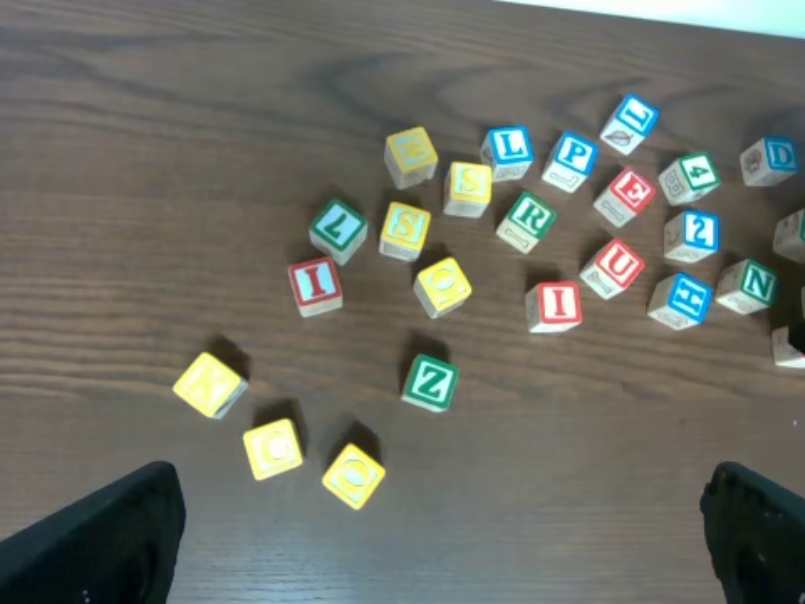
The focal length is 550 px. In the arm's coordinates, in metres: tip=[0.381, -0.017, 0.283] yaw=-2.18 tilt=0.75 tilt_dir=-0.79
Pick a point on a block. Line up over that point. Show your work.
Block: at (354, 475)
Spot straight below the gripper: (362, 469)
Gap right in the picture ≈ -0.004 m
Gap up in the picture ≈ -0.004 m
Picture right, in the arm's axes = (cos(yaw), sin(yaw)) = (cos(-2.18), sin(-2.18)) = (-0.572, -0.820)
Picture up, in the arm's axes = (-sin(yaw), cos(yaw)) = (0.820, -0.572)
Move = gap right * picture right + gap up * picture up = -0.004 * (-0.572, -0.820) + (-0.004) * (0.820, -0.572) = (-0.001, 0.006) m
Goal = tip + move = (0.381, -0.017) + (-0.001, 0.006) = (0.380, -0.011) m
Length of the move = sqrt((-0.001)^2 + 0.006^2) = 0.006 m
Lined up before moving (within 0.02 m)? 0.006 < 0.02, so yes
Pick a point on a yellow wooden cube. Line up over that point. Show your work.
Yellow wooden cube: at (272, 445)
Spot straight below the gripper: (362, 469)
Gap right in the picture ≈ -0.056 m
Gap up in the picture ≈ 0.014 m
Picture right, in the arm's axes = (cos(yaw), sin(yaw)) = (cos(-2.18), sin(-2.18)) = (-0.572, -0.820)
Picture up, in the arm's axes = (-sin(yaw), cos(yaw)) = (0.820, -0.572)
Move = gap right * picture right + gap up * picture up = -0.056 * (-0.572, -0.820) + 0.014 * (0.820, -0.572) = (0.044, 0.038) m
Goal = tip + move = (0.381, -0.017) + (0.044, 0.038) = (0.425, 0.021) m
Length of the move = sqrt(0.044^2 + 0.038^2) = 0.058 m
Lined up before moving (within 0.02 m)? 0.058 >= 0.02, so no
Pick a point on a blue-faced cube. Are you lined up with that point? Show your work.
Blue-faced cube: at (507, 153)
Spot straight below the gripper: (362, 469)
Gap right in the picture ≈ 0.096 m
Gap up in the picture ≈ 0.229 m
Picture right, in the arm's axes = (cos(yaw), sin(yaw)) = (cos(-2.18), sin(-2.18)) = (-0.572, -0.820)
Picture up, in the arm's axes = (-sin(yaw), cos(yaw)) = (0.820, -0.572)
Move = gap right * picture right + gap up * picture up = 0.096 * (-0.572, -0.820) + 0.229 * (0.820, -0.572) = (0.133, -0.210) m
Goal = tip + move = (0.381, -0.017) + (0.133, -0.210) = (0.514, -0.227) m
Length of the move = sqrt(0.133^2 + (-0.210)^2) = 0.249 m
Lined up (within 0.02 m)? 0.249 >= 0.02, so no
